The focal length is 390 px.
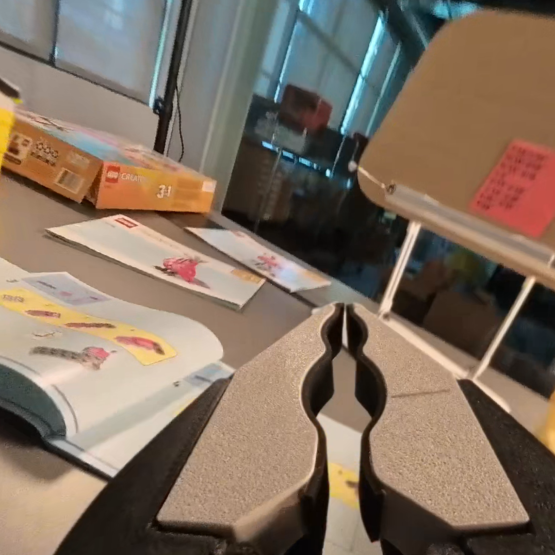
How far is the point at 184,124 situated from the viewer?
3.77m

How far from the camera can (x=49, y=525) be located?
0.16 meters

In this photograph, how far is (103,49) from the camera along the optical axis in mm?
3315

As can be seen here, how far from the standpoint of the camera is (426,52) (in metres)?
0.48

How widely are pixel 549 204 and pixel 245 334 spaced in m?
0.31

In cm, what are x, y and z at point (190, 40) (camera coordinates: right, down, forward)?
(-61.7, -181.7, 367.0)

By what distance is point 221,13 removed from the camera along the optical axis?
3483 mm

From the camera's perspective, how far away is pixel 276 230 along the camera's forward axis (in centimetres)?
440.4

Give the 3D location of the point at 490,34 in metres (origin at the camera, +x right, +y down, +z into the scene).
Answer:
(0.236, -0.256, 0.437)

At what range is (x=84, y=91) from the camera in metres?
3.27

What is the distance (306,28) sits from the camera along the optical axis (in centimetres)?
460.4

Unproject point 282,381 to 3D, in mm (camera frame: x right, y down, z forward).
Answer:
(2, 26, 94)

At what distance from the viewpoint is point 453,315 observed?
2650mm
